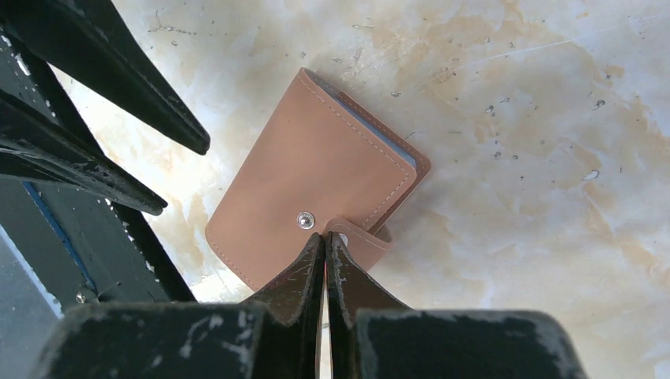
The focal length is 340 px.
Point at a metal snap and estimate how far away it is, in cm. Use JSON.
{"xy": [306, 217], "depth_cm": 16.1}
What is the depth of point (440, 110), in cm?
15.9
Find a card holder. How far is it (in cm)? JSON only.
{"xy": [331, 173], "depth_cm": 15.2}
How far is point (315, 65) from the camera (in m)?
0.17
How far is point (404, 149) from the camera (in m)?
0.16
